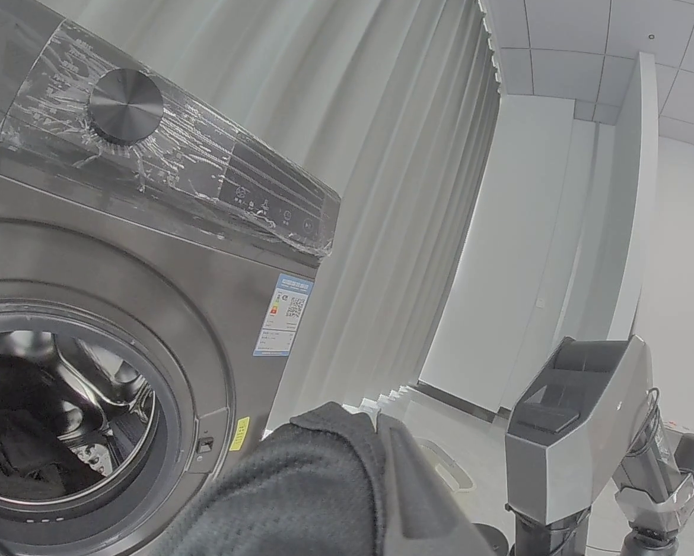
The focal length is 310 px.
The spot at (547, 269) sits 229.6 centimetres from the camera.
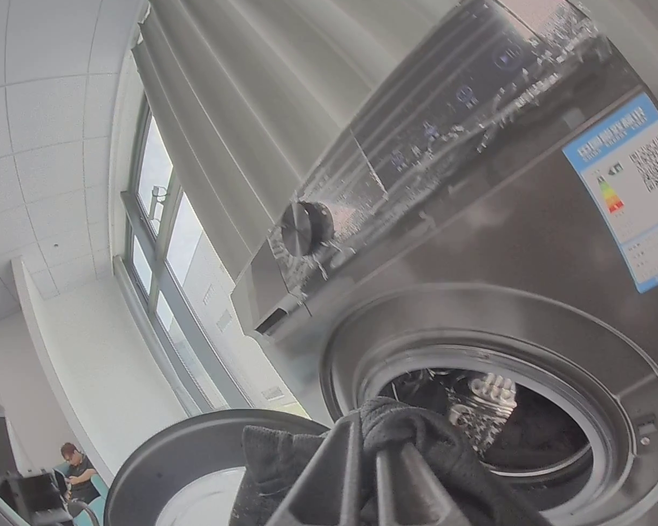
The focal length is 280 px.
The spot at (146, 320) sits 321.6 centimetres from the camera.
